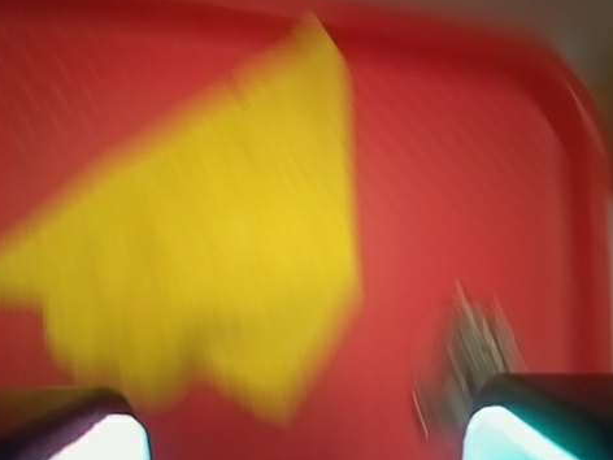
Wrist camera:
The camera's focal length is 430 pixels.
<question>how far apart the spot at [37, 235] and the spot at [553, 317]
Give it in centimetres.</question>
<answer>Approximately 25.1 cm.</answer>
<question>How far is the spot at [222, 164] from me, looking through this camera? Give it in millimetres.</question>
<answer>Approximately 186 mm.</answer>
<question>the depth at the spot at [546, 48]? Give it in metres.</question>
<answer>Approximately 0.235 m.</answer>
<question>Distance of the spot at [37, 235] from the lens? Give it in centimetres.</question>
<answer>Approximately 16.2 cm.</answer>
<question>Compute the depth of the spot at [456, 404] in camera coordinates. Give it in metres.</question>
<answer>Approximately 0.201 m.</answer>
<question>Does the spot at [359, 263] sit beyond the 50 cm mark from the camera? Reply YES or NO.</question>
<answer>NO.</answer>
